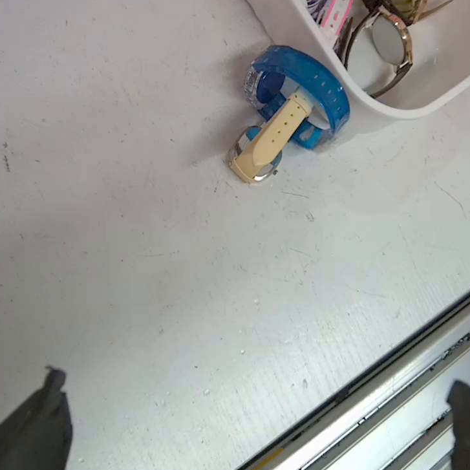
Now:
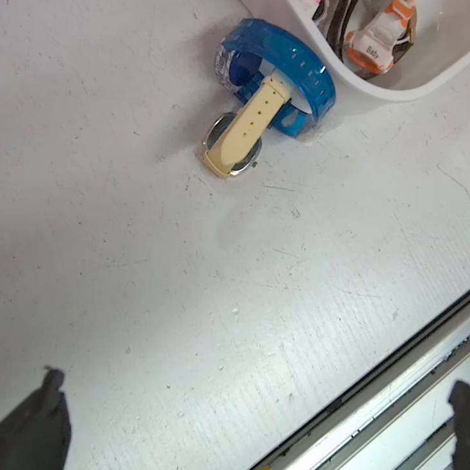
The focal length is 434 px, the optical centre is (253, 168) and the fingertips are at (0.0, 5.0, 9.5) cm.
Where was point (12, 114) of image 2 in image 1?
[67, 119]
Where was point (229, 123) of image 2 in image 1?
[257, 132]
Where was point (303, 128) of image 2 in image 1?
[320, 140]
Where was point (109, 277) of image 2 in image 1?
[146, 265]
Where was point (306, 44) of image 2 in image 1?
[326, 67]
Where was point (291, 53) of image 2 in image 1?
[313, 74]
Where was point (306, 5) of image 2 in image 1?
[326, 35]
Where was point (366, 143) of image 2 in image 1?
[372, 159]
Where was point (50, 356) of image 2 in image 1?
[92, 332]
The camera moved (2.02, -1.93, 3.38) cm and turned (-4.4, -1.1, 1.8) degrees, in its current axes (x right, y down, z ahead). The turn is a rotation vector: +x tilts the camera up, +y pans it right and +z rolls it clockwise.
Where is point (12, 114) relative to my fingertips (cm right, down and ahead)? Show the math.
In image 1: (67, 119)
Lens distortion: small
With the camera's turn undone = (67, 119) rotated by (4.4, 1.1, -1.8) degrees = (73, 91)
Parallax in x = 73 − 12 = 61 px
Pixels from centre = 73 − 253 = -180 px
Depth = (focal length × move right − pixels from centre × move ahead) ÷ parallax = (434 × 2.02 − (-180) × 3.38) ÷ 61 = (876.68 − (-608.4)) ÷ 61 = 1485.08 ÷ 61 = 24.3 cm
Right of the camera ≈ -13.5 cm
Down from the camera ≈ -2.8 cm
From the fingertips = (right, down, depth) − fingertips = (-13.5, -2.8, 24.3) − (0.0, 5.0, 9.5) = (-13.5, -7.8, 14.8) cm
If I closed now, would that point be between the fingertips? no
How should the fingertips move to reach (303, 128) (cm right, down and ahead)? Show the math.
In image 1: (320, 140)
Lens distortion: small
With the camera's turn undone = (320, 140) rotated by (4.4, 1.1, -1.8) degrees = (328, 104)
Parallax in x = 328 − 303 = 25 px
Pixels from centre = 328 − 253 = 75 px
Depth = (focal length × move right − pixels from centre × move ahead) ÷ parallax = (434 × 2.02 − 75 × 3.38) ÷ 25 = (876.68 − 253.5) ÷ 25 = 623.18 ÷ 25 = 24.9 cm
Right of the camera = (x − centre x) × depth ÷ focal length = (303 − 253) × 24.9 ÷ 434 = 2.9 cm
Down from the camera = (y − centre y) × depth ÷ focal length = (128 − 168) × 24.9 ÷ 434 = -2.3 cm
From the fingertips = (right, down, depth) − fingertips = (2.9, -2.3, 24.9) − (0.0, 5.0, 9.5) = (2.9, -7.3, 15.4) cm
If I closed now, would that point be between the fingertips? no
